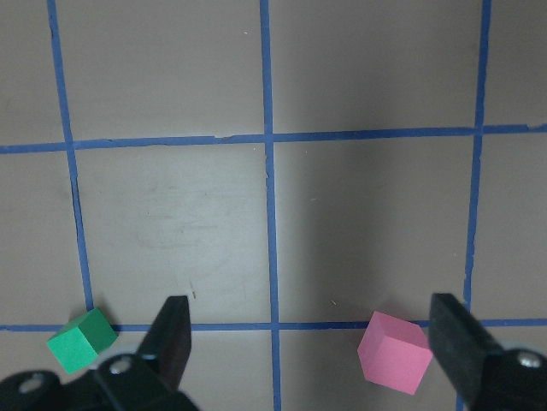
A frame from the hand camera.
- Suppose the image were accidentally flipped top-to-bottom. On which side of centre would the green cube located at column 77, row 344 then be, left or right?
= left
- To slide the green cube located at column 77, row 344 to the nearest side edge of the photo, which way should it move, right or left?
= left
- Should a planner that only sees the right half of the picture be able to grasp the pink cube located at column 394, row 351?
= yes
